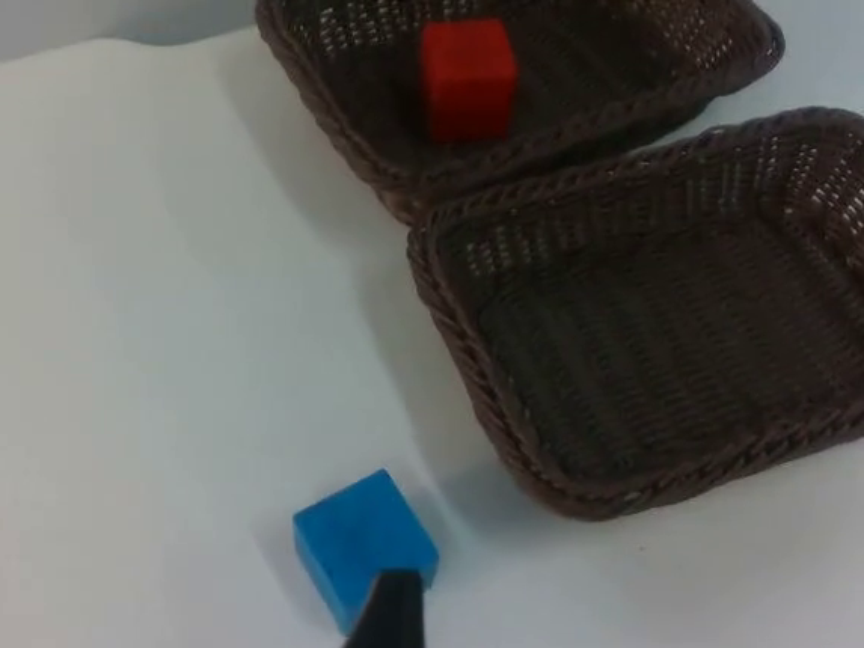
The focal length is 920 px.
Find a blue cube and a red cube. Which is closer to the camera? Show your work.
Blue cube: pixel (362, 531), depth ≈ 41.3 cm
Red cube: pixel (469, 71), depth ≈ 54.1 cm
Compare the depths: 41.3 < 54.1
Closer to the camera: blue cube
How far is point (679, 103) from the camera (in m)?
0.541
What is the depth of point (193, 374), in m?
0.510
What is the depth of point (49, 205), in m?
0.568
